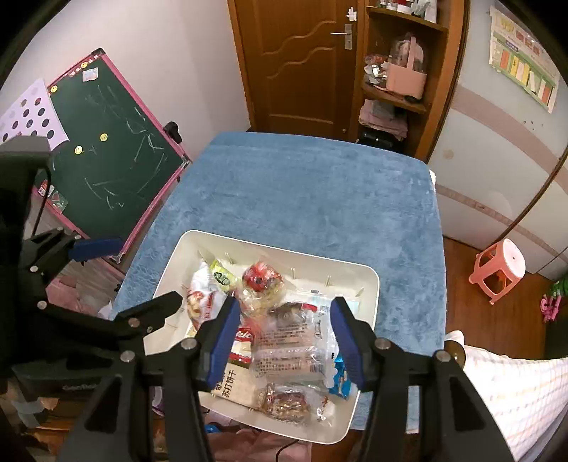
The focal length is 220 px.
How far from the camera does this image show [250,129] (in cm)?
170.2

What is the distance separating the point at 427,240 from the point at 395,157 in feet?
0.880

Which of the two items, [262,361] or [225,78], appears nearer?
[262,361]

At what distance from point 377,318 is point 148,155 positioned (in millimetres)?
856

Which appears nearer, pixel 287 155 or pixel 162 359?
pixel 162 359

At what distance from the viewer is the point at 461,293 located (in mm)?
927

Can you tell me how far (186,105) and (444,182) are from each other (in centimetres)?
144.7

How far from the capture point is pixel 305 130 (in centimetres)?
157.6

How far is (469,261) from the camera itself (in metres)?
1.012

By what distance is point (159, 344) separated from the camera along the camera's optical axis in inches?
11.40

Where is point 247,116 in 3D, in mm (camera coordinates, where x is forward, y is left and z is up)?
(1598, 312, 1089)

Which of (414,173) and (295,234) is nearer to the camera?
(295,234)

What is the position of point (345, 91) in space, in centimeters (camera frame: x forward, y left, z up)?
(116.9, -41.8, 104.7)

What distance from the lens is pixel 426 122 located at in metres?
0.634

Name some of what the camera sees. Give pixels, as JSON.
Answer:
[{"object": "clear wrapped bar", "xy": [289, 350]}]

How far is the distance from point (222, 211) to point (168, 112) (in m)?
0.892

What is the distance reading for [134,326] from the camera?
91 mm

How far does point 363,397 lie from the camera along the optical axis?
0.846 feet
